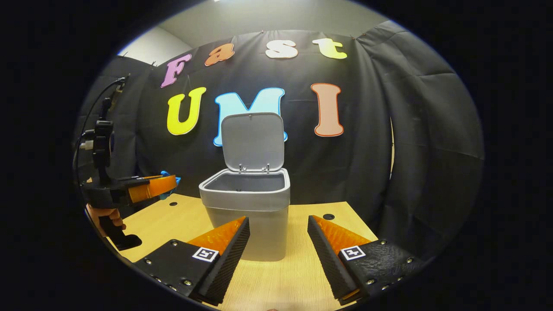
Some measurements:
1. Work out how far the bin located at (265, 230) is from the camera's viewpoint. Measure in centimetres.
I'd say 27.3 cm.
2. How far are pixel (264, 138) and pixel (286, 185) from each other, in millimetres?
About 183 mm.
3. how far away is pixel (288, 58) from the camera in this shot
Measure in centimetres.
Around 54.8 cm.
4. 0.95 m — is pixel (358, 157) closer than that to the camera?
Yes.
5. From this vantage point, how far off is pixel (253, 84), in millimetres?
Roughly 575 mm.
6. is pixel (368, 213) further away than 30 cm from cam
Yes.
